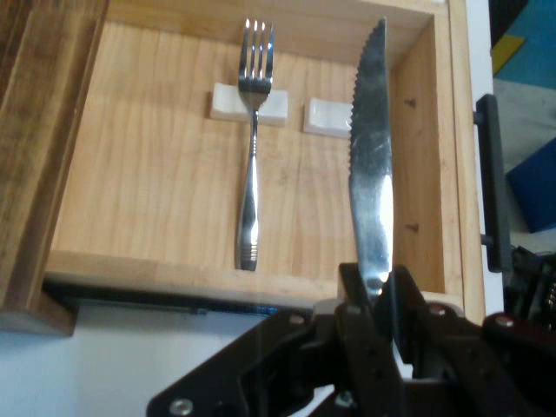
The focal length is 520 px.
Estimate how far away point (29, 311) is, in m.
0.33
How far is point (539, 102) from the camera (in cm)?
137.3
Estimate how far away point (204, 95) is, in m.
0.52
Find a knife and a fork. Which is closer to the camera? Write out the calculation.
Knife: at (371, 200), depth ≈ 17.2 cm
Fork: at (254, 86), depth ≈ 50.6 cm
Comparison: 17.2 < 50.6
Closer: knife
